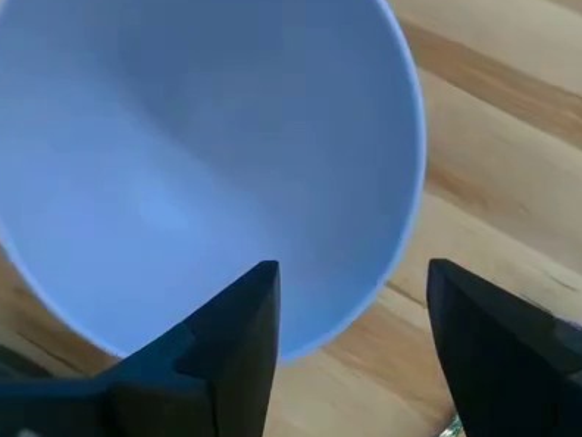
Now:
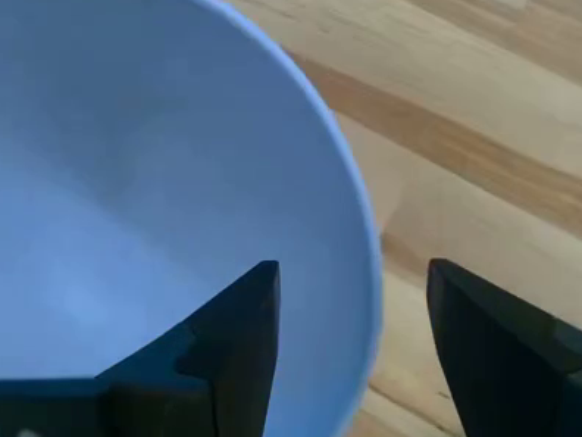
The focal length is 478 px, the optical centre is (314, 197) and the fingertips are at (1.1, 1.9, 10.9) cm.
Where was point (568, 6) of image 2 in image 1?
out of view
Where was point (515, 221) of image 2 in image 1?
[525, 136]
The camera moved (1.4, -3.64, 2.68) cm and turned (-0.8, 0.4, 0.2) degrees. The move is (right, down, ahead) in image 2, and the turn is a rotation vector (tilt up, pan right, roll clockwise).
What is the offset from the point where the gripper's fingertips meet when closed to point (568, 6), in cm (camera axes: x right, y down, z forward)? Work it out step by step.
In image 1: out of view, so can't triangulate
Estimated depth ~ 15.1 cm
Right of the camera = (x - centre x) * depth / focal length = (568 - 314) * 15.1 / 478 = 8.0 cm
Down from the camera = (y - centre y) * depth / focal length = (6 - 197) * 15.1 / 478 = -6.0 cm
From the fingertips = (right, down, depth) - fingertips = (8.0, -6.0, 15.1) - (1.1, 1.9, 10.9) = (6.9, -7.9, 4.2) cm
Between the fingers? no
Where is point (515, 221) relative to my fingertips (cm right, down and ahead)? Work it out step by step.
In image 1: (525, 136)
Lens distortion: small
With the camera's turn undone = (525, 136) rotated by (0.8, -0.4, -0.2) degrees = (521, 129)
Parallax in y = 129 - 221 = -92 px
Pixels from centre = 129 - 197 = -68 px
Depth = (focal length * move down - pixels from centre * move ahead) / parallax = (478 * (-3.64) - (-68) * 2.68) / (-92) = (-1739.92 - (-182.24)) / (-92) = -1557.68 / (-92) = 16.9 cm
Right of the camera = (x - centre x) * depth / focal length = (515 - 314) * 16.9 / 478 = 7.1 cm
Down from the camera = (y - centre y) * depth / focal length = (221 - 197) * 16.9 / 478 = 0.8 cm
From the fingertips = (right, down, depth) - fingertips = (7.1, 0.8, 16.9) - (1.1, 1.9, 10.9) = (6.0, -1.1, 6.0) cm
Between the fingers? no
